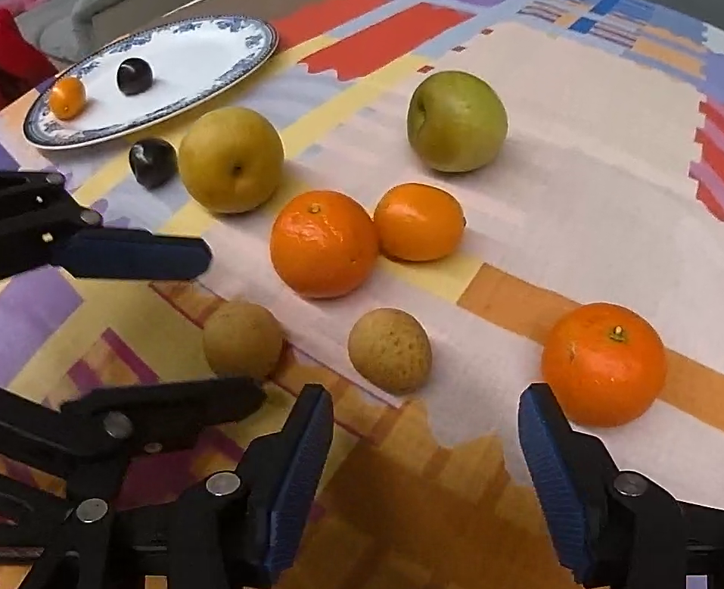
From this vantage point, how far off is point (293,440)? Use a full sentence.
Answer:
The z-distance from the camera to point (293,440) is 3.8 in.
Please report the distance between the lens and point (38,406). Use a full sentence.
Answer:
From the lens, point (38,406) is about 3.6 in away.
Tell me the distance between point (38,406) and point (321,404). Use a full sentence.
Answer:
Between point (38,406) and point (321,404), the distance is 2.9 in.
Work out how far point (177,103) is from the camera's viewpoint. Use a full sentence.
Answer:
Measured from the camera, point (177,103) is 10.6 in away.
